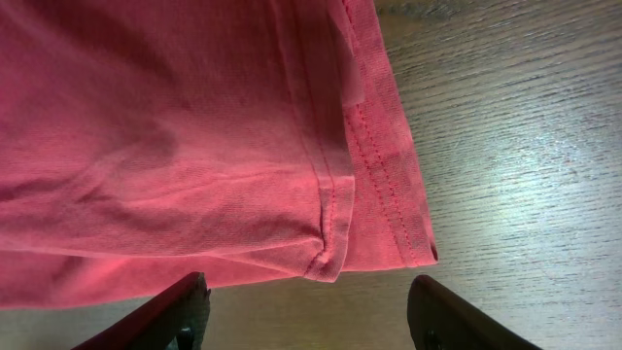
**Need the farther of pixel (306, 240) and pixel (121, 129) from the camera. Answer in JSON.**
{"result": "pixel (306, 240)"}

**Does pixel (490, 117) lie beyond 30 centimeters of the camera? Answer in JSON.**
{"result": false}

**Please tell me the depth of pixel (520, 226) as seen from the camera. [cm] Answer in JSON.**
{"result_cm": 14.2}

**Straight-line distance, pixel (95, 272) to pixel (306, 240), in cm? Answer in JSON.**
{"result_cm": 13.9}

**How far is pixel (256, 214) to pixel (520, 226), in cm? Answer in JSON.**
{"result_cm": 12.0}

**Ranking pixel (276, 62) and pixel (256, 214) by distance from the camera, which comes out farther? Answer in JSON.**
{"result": "pixel (256, 214)"}

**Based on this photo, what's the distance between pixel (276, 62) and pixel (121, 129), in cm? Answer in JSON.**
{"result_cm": 6.9}

